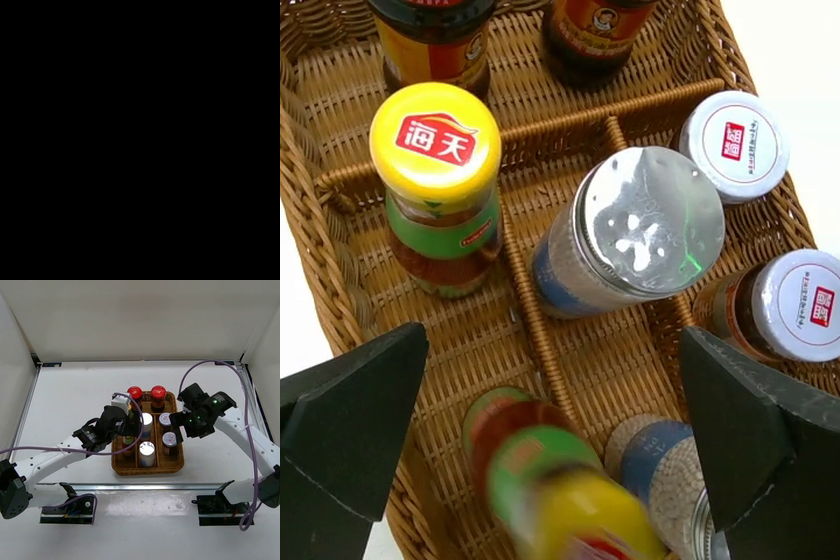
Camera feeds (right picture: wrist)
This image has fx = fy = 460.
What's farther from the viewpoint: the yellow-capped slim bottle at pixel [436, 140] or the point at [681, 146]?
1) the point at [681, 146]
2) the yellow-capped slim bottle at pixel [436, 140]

1)

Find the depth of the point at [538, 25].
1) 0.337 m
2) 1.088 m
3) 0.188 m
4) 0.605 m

1)

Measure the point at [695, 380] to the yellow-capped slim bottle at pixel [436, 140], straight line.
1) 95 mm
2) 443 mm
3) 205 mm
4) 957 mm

1)

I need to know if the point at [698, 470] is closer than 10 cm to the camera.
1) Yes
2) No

2)

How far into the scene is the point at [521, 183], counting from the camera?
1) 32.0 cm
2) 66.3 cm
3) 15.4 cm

1)

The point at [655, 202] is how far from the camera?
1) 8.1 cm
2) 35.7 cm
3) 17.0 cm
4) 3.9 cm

3)

